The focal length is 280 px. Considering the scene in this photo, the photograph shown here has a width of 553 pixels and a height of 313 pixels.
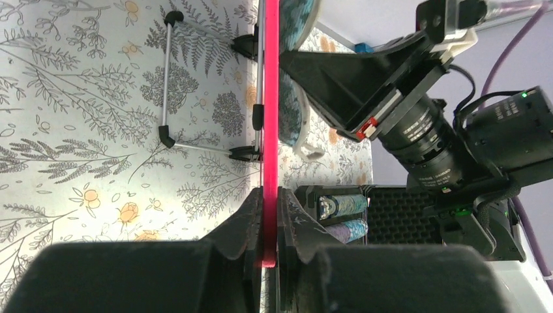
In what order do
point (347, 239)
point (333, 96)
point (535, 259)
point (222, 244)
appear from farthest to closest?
point (347, 239) → point (535, 259) → point (333, 96) → point (222, 244)

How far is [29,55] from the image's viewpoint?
0.219 metres

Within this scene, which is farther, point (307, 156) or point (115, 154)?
point (307, 156)

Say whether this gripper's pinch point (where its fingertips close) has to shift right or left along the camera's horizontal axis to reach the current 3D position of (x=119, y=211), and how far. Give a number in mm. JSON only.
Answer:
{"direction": "left", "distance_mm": 150}

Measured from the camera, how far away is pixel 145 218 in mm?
286

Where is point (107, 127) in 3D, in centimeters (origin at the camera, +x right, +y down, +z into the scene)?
(-16.0, -3.0, 26.2)

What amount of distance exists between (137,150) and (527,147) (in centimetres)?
34.1

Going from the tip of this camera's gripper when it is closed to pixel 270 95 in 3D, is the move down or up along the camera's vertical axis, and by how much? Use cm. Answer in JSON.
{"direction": "up", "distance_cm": 4.5}

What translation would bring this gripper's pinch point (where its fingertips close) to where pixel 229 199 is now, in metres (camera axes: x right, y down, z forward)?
(-0.063, 0.036, 0.230)

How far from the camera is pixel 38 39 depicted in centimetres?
22.4

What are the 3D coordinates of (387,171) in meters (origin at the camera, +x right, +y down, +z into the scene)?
(0.341, 0.037, 0.874)

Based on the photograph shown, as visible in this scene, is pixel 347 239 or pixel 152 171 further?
pixel 347 239

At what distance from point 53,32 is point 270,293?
40.8 centimetres

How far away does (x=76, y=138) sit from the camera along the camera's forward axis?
0.791ft

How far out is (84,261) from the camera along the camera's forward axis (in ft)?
0.105

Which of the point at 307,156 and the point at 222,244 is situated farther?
the point at 307,156

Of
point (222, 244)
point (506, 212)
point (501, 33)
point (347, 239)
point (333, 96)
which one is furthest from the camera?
point (501, 33)

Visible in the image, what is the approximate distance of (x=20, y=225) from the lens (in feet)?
0.690

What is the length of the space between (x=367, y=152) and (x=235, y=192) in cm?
52.4

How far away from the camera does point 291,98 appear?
247 millimetres

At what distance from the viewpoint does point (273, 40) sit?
118 millimetres

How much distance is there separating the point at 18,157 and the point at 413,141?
31.4 cm

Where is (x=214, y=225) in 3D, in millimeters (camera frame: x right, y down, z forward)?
(-81, 84, 356)

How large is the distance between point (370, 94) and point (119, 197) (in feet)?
0.809

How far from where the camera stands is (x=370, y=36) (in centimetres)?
76.2

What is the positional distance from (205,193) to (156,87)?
135 millimetres

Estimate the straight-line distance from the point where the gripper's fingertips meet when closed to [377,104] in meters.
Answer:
0.121
